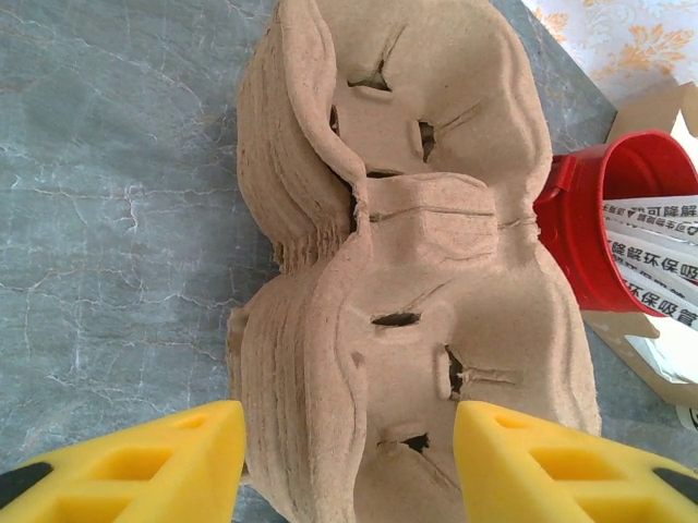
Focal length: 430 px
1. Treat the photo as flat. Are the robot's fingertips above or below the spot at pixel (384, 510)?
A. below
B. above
B. above
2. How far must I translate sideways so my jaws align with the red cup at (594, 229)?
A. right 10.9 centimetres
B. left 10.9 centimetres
A. right 10.9 centimetres
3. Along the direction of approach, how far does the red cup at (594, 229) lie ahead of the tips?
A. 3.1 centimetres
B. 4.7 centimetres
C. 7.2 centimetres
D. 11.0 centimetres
D. 11.0 centimetres
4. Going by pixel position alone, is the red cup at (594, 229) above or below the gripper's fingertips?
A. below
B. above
B. above
